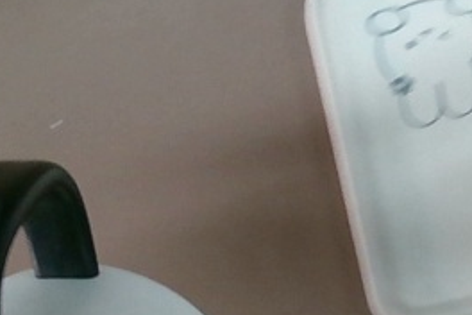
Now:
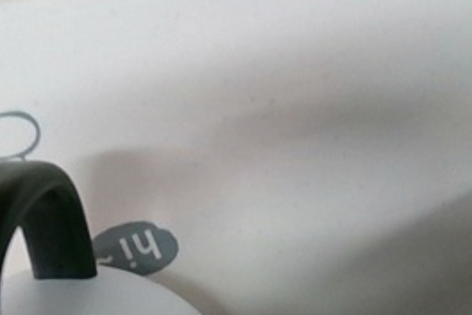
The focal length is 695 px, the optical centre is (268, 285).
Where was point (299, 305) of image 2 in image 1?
out of view
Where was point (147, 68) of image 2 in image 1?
out of view
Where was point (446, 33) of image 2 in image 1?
out of view
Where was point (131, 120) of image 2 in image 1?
out of view
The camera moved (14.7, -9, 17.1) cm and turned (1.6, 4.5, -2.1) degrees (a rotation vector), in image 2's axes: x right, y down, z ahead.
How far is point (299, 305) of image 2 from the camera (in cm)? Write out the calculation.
In image 1: out of view, so can't triangulate
Depth by eye ≈ 20.3 cm
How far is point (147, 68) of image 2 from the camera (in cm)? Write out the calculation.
In image 1: out of view, so can't triangulate
Depth by eye ≈ 17.9 cm
